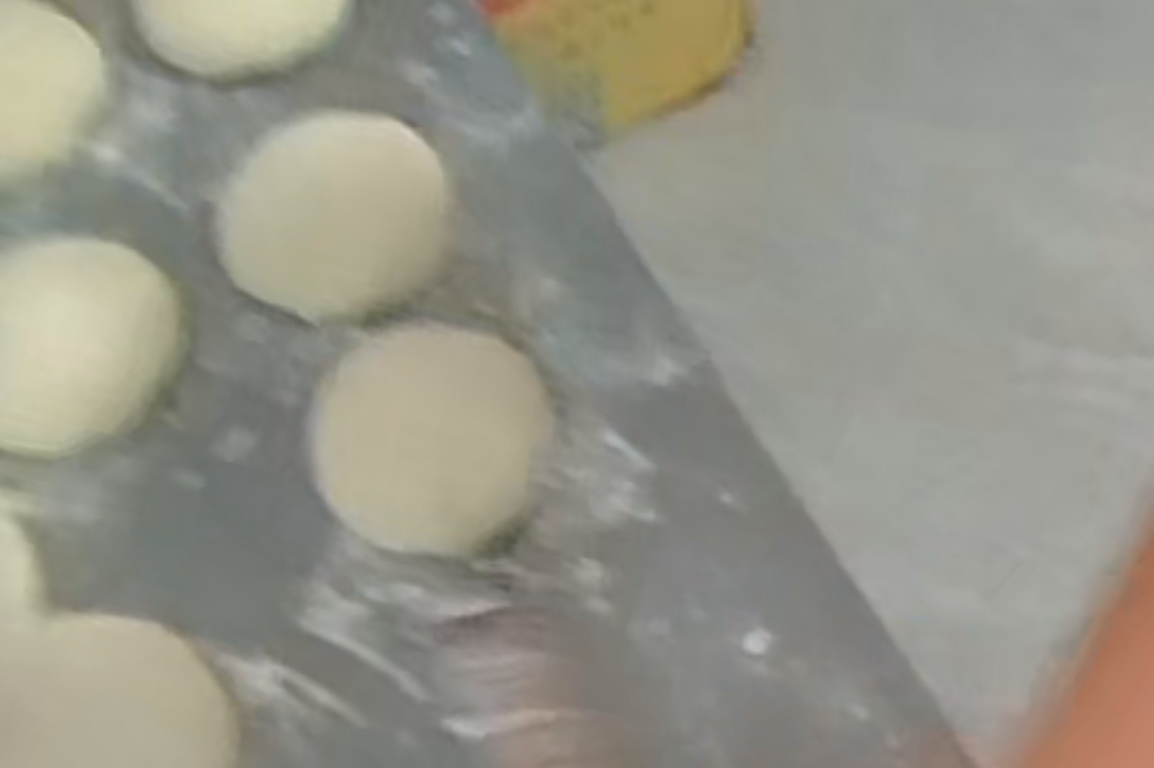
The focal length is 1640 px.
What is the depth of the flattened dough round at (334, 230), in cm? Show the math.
Opposite edges: (215, 216), (453, 216)
True size: about 7.3 cm
Apparent size = 453 - 215 = 238 px
Depth = focal length * true size / apparent size = 1640 * 7.3 / 238 = 50.3 cm
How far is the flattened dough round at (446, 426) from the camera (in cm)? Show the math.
Opposite edges: (307, 436), (553, 436)
True size: about 6.8 cm
Apparent size = 553 - 307 = 246 px
Depth = focal length * true size / apparent size = 1640 * 6.8 / 246 = 45.3 cm
